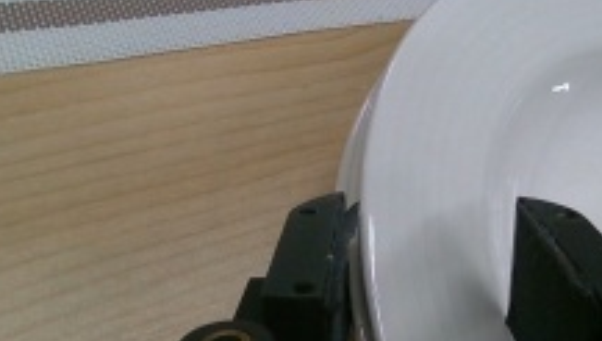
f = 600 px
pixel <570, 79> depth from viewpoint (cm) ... 15.4
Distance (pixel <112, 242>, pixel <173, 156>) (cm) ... 2.9
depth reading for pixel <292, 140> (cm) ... 17.8
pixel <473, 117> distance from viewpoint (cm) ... 11.5
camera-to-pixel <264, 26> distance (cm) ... 20.1
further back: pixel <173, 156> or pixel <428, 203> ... pixel <173, 156>
